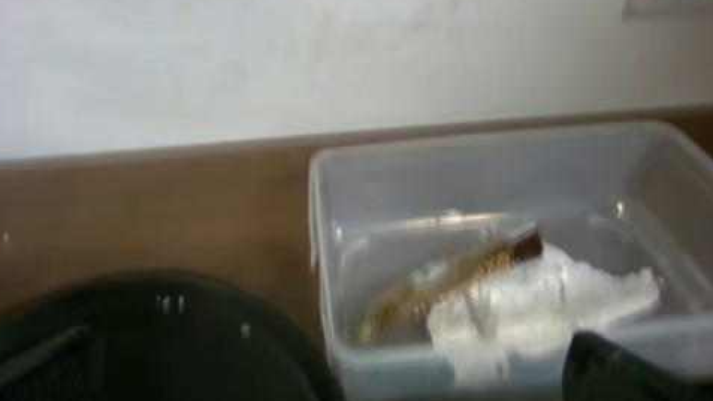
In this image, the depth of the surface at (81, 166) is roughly 55.2 cm.
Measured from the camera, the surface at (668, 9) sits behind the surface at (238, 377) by 15.0 cm.
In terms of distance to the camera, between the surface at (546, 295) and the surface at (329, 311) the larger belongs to the surface at (546, 295).
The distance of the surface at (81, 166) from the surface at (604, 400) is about 59.8 cm.
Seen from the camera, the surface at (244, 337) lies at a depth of 39.8 cm.
